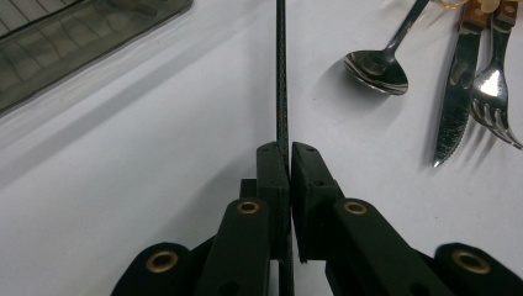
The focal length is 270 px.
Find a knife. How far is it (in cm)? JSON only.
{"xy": [453, 120], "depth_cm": 13.8}
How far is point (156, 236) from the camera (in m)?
0.112
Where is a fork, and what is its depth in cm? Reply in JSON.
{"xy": [489, 112], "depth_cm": 14.5}
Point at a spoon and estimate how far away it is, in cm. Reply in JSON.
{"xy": [373, 64], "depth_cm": 14.5}
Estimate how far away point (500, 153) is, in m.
0.141
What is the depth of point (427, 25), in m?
0.173
